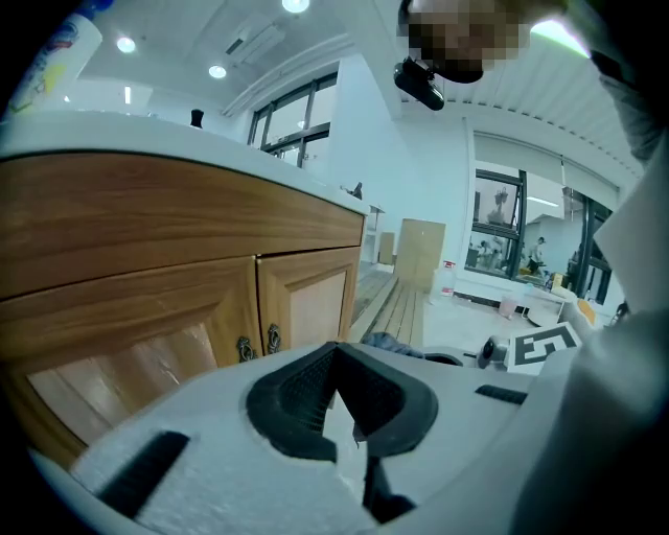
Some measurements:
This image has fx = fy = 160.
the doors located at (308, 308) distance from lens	25 centimetres.
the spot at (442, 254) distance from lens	195 centimetres.
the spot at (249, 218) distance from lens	13 centimetres.
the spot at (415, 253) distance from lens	211 centimetres.
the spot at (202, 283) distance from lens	10 centimetres.
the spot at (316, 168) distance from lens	307 centimetres.
